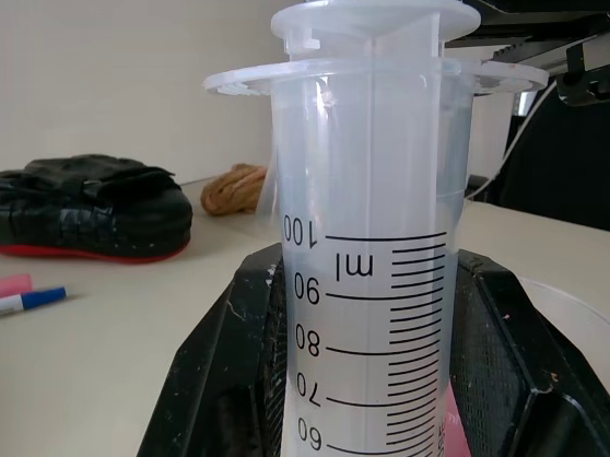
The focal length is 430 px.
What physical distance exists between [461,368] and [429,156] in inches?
1.63

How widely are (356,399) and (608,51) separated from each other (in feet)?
0.298

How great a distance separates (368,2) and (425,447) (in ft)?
0.280

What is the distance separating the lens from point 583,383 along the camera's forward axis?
5.9 centimetres

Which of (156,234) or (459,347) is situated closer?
(459,347)

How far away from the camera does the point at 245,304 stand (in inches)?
2.80

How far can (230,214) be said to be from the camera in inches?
22.90

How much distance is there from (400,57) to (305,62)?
0.050 feet

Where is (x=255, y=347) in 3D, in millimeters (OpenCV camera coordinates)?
(-7, 17, 63)

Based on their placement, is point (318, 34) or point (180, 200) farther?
point (180, 200)

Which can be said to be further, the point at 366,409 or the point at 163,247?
the point at 163,247

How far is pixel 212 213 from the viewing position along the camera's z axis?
56.7cm

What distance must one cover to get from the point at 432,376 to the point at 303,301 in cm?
3.0

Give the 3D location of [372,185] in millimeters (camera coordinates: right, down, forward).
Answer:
(11, -7, 71)

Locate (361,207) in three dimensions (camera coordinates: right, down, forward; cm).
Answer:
(0.9, -0.4, 7.2)

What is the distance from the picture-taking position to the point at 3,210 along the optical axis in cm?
42.8

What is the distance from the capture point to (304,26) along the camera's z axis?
0.072m

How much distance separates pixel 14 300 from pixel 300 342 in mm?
359

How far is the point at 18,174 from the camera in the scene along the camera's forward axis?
458 millimetres

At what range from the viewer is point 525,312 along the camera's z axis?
0.067 m

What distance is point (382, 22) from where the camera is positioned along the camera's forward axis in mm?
67
